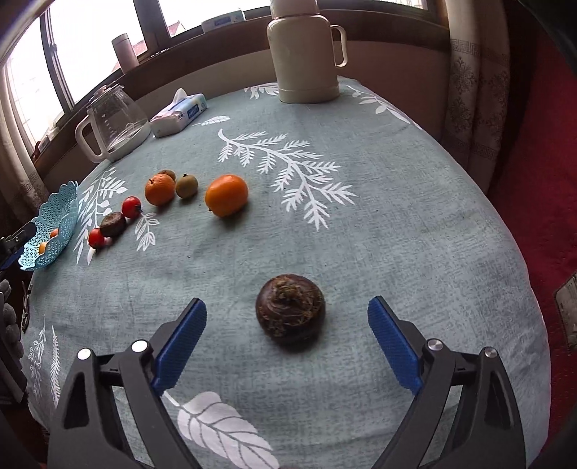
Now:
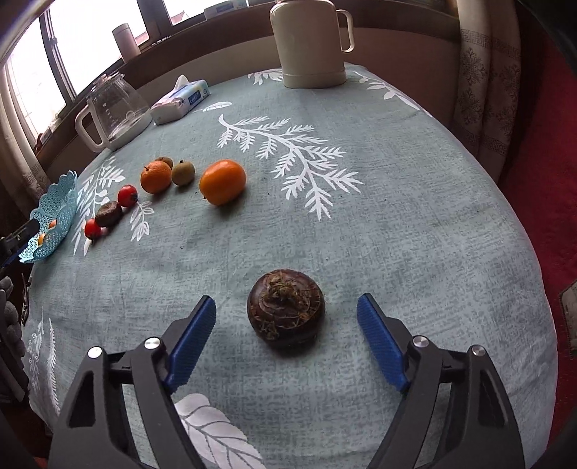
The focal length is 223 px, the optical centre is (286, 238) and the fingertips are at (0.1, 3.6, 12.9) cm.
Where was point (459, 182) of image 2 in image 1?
[446, 191]
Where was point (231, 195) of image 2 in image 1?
[235, 208]
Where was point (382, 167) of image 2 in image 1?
[374, 180]
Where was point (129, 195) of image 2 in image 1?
[133, 206]
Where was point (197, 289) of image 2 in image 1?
[206, 294]
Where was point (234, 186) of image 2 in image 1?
[237, 199]
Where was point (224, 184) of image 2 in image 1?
[228, 197]
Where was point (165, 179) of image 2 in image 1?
[169, 192]
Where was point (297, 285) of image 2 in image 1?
[301, 287]
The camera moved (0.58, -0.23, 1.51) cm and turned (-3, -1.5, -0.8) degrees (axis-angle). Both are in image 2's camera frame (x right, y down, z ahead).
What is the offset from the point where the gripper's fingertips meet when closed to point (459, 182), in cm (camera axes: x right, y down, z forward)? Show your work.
In image 1: (446, 191)
Lens distortion: too large to triangulate
Estimated depth ≈ 14.7 cm
Right of the camera ≈ 15.1 cm
Down from the camera ≈ -4.9 cm
From the fingertips = (right, down, depth) - fingertips = (15.1, -4.9, 14.7) - (0.1, 3.6, 12.9) = (15.0, -8.5, 1.8) cm
Between the fingers? no
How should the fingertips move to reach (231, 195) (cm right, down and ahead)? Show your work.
In image 1: (235, 208)
Lens distortion: too large to triangulate
Estimated depth ≈ 18.0 cm
Right of the camera ≈ -4.6 cm
Down from the camera ≈ -3.6 cm
From the fingertips = (right, down, depth) - fingertips = (-4.6, -3.6, 18.0) - (0.1, 3.6, 12.9) = (-4.7, -7.2, 5.1) cm
Between the fingers? no
